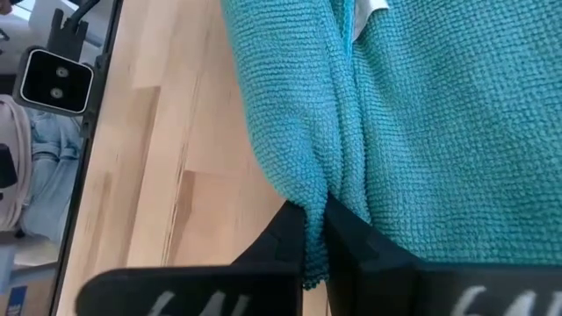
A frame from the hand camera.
Work out how far the surface at <300, 17> is from the surface at <246, 56>. In cm, please. Reply in plain English.
About 2.4 cm apart.
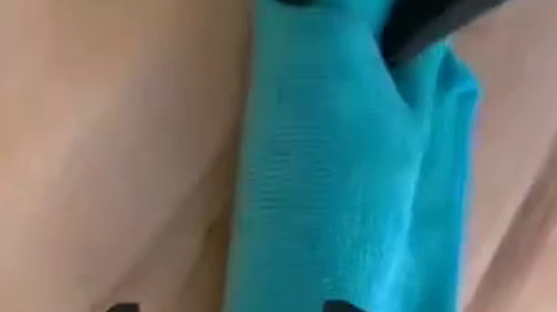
Work out how far the surface at <301, 189> is from the surface at <33, 52>. In cm, please. Reply in plain English.
About 7.6 cm apart.
